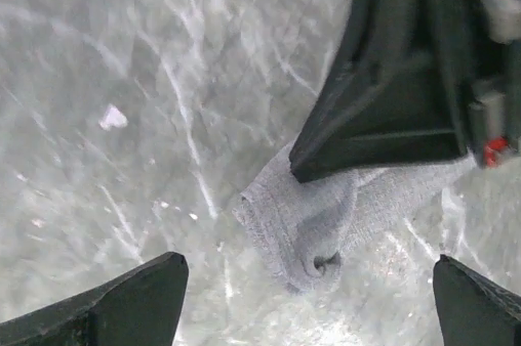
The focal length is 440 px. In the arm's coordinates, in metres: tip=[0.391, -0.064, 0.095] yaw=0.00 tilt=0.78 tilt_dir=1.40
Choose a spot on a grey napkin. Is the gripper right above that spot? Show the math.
Grey napkin: at (310, 221)
Going straight down, the gripper lands at: (289, 223)
Error right in the picture ≈ 0.010 m
Error up in the picture ≈ 0.001 m
Picture right, in the arm's axes = (cos(yaw), sin(yaw)) = (cos(0.00), sin(0.00)) = (1.000, 0.000)
Picture up, in the arm's axes = (-sin(yaw), cos(yaw)) = (0.000, 1.000)
Move = error right × picture right + error up × picture up = 0.010 × (1.000, 0.000) + 0.001 × (0.000, 1.000) = (0.010, 0.001) m
Goal = tip + move = (0.391, -0.064) + (0.010, 0.001) = (0.401, -0.063) m
Length of the move = √(0.010² + 0.001²) = 0.010 m
Lined up (within 0.02 m)? 0.010 < 0.02, so yes
